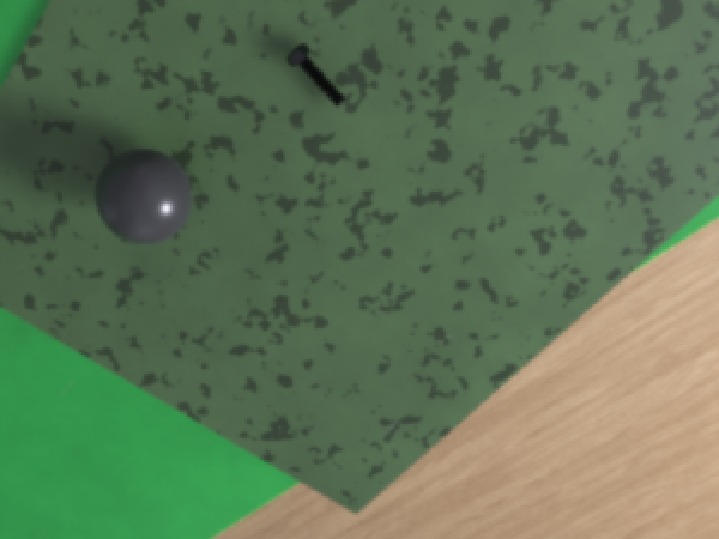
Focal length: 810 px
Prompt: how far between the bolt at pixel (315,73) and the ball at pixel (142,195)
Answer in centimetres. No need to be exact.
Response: Approximately 9 cm.

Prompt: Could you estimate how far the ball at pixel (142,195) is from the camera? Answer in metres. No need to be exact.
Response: Approximately 0.34 m.

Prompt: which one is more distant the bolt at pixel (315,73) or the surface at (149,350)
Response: The surface at (149,350).

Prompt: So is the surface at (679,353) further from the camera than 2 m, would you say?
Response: No.

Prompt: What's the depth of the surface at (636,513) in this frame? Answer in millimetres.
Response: Approximately 1604 mm.

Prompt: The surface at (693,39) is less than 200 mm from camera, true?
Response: No.

